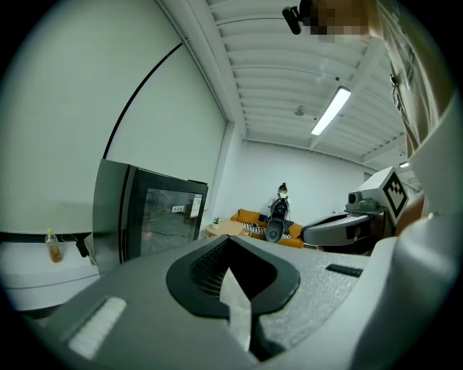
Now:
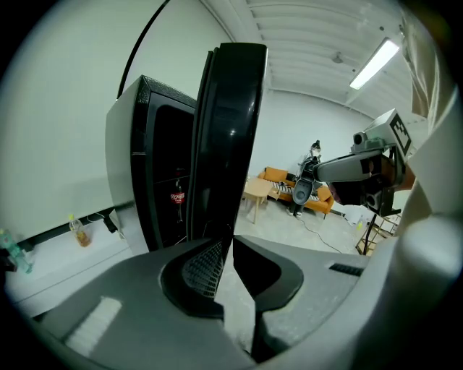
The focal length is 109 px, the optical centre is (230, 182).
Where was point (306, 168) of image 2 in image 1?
[275, 209]
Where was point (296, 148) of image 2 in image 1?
[265, 191]
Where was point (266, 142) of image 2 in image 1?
[239, 186]
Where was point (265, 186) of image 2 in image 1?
[237, 228]
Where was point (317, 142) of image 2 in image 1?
[284, 184]
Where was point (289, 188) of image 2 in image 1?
[262, 228]
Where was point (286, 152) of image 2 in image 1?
[258, 195]
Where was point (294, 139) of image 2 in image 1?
[264, 183]
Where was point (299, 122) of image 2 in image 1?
[268, 168]
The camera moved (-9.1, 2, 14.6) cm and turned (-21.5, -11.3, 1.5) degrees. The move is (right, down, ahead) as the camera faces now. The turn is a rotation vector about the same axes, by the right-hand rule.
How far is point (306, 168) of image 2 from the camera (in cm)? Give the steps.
Match in image 1: (275, 209)
Lens distortion: too large to triangulate
Depth by eye: about 167.3 cm
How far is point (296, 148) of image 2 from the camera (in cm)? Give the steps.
Match in image 1: (265, 191)
Lens distortion: too large to triangulate
Depth by eye: about 230.7 cm
